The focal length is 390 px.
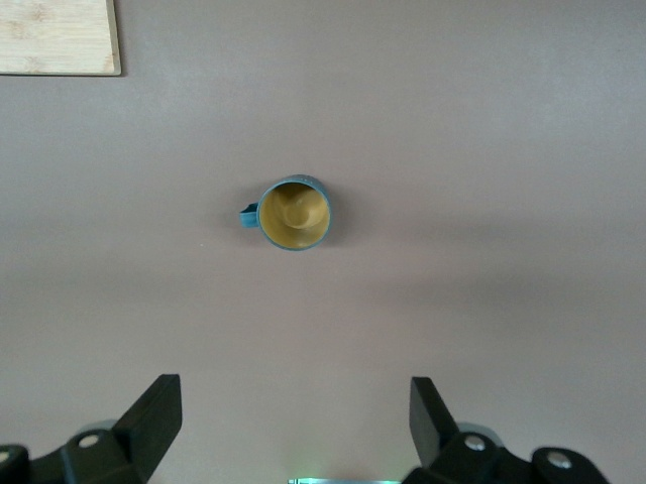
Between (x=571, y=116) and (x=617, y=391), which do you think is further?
(x=617, y=391)

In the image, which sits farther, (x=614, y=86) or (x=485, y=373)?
(x=485, y=373)

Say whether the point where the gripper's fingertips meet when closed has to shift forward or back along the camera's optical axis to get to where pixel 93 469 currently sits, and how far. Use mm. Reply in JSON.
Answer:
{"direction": "back", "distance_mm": 69}

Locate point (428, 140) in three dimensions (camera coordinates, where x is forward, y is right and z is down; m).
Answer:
(0.504, 0.133, -0.133)

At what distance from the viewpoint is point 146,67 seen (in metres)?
0.483

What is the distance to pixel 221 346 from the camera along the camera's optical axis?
59.0 centimetres

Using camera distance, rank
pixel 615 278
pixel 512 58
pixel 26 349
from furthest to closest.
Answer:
pixel 26 349
pixel 615 278
pixel 512 58

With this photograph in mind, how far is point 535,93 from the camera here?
19.18 inches

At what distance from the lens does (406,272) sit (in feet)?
1.820

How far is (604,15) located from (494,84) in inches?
5.64

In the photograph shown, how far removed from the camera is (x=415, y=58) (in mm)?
478

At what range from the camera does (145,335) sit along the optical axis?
1.923 ft

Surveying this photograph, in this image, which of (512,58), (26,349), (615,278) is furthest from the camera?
(26,349)

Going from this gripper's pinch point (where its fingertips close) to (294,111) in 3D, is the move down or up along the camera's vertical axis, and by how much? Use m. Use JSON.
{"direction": "up", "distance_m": 0.228}

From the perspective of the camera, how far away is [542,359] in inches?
23.24

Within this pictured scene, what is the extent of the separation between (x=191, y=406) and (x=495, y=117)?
0.617 meters

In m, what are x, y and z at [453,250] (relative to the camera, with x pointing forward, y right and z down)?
(0.545, 0.179, 0.010)

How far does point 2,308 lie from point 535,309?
0.788m

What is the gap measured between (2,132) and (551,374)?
85.1cm

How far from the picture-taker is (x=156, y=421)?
0.420 ft

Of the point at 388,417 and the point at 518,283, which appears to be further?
the point at 388,417

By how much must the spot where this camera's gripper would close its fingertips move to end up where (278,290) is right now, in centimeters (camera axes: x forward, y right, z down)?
(40.1, -5.8, 0.9)

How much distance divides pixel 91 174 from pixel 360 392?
501 mm

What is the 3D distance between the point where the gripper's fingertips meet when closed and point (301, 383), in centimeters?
47.1

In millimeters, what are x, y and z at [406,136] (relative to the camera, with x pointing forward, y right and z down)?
(503, 104, -138)

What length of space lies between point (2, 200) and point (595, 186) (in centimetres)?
80.4

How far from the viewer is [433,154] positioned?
20.06 inches
